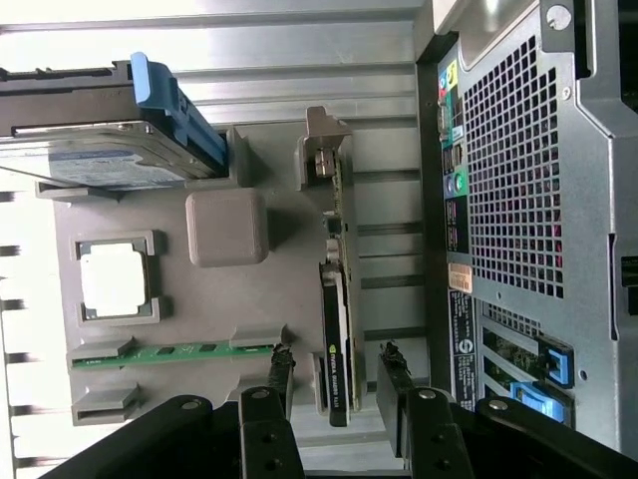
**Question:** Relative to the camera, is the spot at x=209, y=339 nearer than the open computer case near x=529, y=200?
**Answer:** nope

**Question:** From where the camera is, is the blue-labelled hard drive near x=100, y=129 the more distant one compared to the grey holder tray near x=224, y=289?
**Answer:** nope

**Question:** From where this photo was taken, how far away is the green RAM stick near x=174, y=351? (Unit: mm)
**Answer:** approx. 272 millimetres

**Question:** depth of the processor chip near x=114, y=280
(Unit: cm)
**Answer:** approx. 26.7 centimetres

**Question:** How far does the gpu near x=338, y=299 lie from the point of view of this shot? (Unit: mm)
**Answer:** approx. 214 millimetres

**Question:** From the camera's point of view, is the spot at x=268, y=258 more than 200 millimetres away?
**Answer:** yep

